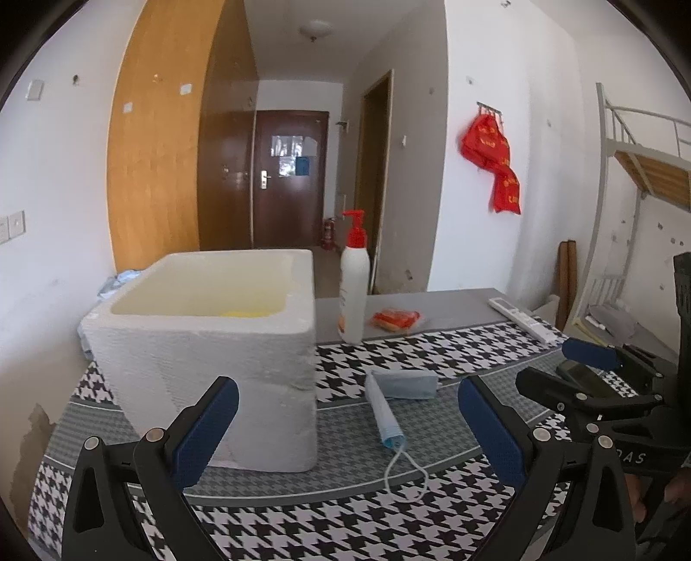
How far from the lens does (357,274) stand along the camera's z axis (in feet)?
1.20

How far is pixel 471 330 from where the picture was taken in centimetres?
46.8

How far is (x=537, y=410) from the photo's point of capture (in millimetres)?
273

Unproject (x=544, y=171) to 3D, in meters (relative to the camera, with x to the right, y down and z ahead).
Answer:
(1.429, -0.938, 1.360)

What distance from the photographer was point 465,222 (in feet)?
4.57

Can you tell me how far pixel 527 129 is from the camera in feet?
3.93

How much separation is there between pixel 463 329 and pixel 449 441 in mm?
264

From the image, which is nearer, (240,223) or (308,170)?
(240,223)

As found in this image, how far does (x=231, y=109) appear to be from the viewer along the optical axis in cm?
153.3

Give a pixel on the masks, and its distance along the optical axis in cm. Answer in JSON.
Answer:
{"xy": [415, 385], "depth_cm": 29.7}

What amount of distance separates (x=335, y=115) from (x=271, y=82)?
42.20 inches

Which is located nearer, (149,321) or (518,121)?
(149,321)

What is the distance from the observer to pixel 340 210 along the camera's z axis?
3.37 meters

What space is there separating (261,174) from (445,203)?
9.456 feet

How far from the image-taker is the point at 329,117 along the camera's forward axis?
3.12m

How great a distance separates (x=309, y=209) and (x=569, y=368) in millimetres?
3736

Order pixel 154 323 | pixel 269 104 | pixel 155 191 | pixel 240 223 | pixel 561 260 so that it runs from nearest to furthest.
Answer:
pixel 154 323, pixel 155 191, pixel 561 260, pixel 240 223, pixel 269 104

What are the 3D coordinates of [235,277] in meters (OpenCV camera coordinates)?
(-0.126, -0.025, 0.278)
